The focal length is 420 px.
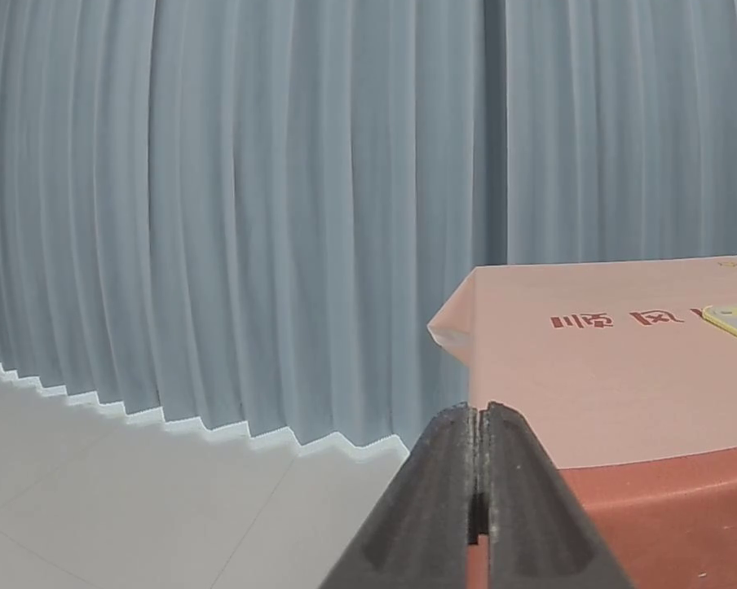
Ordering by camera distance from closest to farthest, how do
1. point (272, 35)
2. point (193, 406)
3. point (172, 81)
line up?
1. point (272, 35)
2. point (172, 81)
3. point (193, 406)

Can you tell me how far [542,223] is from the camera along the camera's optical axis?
1.166 meters

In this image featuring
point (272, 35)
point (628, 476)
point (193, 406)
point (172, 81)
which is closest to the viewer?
point (628, 476)

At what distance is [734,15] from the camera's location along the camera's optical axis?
2.647 feet

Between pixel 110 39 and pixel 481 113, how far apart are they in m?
1.430

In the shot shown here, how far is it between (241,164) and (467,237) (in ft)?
2.519

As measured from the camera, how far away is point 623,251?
113.6cm

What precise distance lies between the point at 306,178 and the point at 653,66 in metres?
1.146

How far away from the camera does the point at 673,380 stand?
0.886 ft

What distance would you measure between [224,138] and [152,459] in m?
1.135

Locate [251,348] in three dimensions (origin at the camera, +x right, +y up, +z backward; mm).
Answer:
(-410, -194, -1530)

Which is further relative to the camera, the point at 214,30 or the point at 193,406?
the point at 193,406

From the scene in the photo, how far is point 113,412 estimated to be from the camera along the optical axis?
175.2 cm

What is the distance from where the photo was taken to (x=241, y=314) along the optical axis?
147.8 cm

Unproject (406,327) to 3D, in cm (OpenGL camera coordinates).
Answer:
(11.6, -10.6, -134.2)

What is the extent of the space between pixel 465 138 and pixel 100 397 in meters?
1.806

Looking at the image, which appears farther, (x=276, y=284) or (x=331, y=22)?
(x=276, y=284)

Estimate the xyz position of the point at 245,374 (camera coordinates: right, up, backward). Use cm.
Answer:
(-43.7, -28.9, -155.0)

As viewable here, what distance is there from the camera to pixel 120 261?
1568 millimetres

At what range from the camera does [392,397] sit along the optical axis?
1481 millimetres

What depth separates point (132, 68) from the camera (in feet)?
4.449

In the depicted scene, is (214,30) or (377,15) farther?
(214,30)

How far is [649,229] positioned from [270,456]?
1479 millimetres
